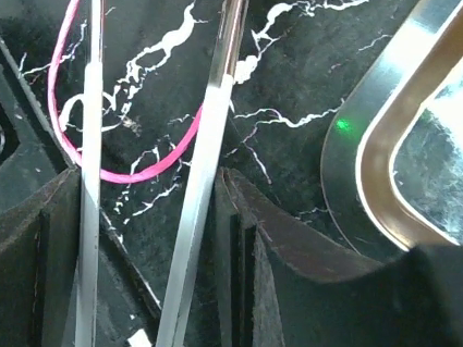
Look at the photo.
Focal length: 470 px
If the metal tray at (434, 156) were slid sideways to the nearer side edge of the photo, which edge would it reach, right or left?
1: left
2: right
2

If you guide a person sharing the camera's view toward the metal tray at (434, 156) by clock directions, with 12 straight ahead, is it closer to 3 o'clock or 9 o'clock?
1: 9 o'clock
2: 3 o'clock
2

